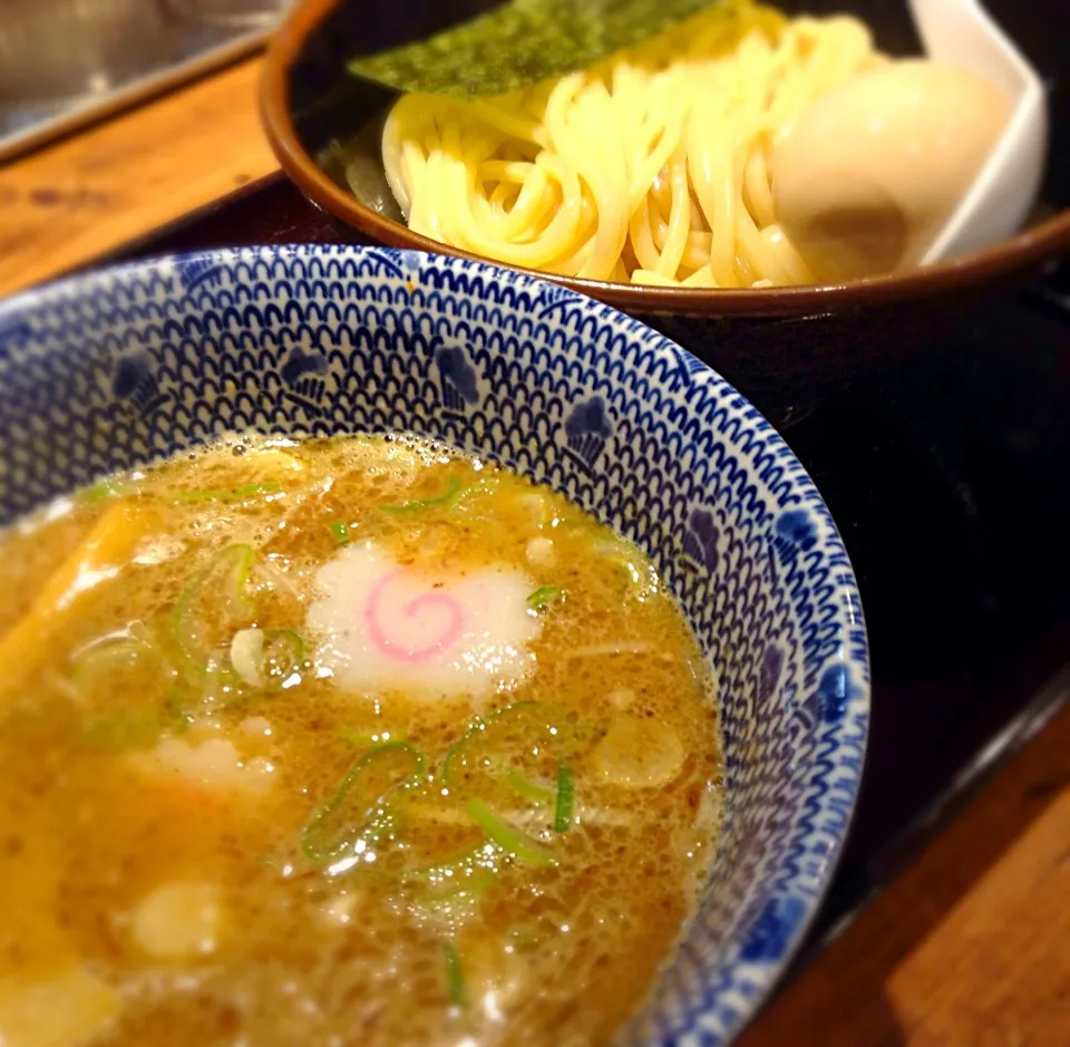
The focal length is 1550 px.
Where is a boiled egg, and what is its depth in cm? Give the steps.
Position in the image: (882, 166)
Endpoints: (795, 246), (982, 79)
Span in the image = √((982 − 795)² + (246 − 79)²) = 251 px
True span ≈ 4.8 cm
Depth = focal length × true span / span in the image = 1550 × 4.8 / 251 = 29.6 cm
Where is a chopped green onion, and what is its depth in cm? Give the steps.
Position in the image: (226, 595)
Endpoints: (182, 658), (246, 545)
Span in the image = √((246 − 182)² + (658 − 545)²) = 130 px
True span ≈ 2.1 cm
Depth = focal length × true span / span in the image = 1550 × 2.1 / 130 = 25.0 cm
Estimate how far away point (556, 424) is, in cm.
25.1
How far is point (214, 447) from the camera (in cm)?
26.8
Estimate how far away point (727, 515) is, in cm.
22.2
